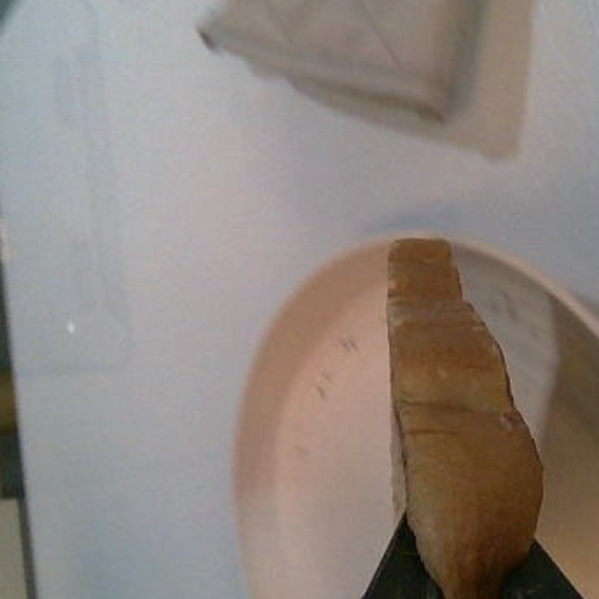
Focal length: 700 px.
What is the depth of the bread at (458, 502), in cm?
8.6
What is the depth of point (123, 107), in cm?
47.0
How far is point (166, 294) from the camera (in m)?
0.434
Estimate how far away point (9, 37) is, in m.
0.630
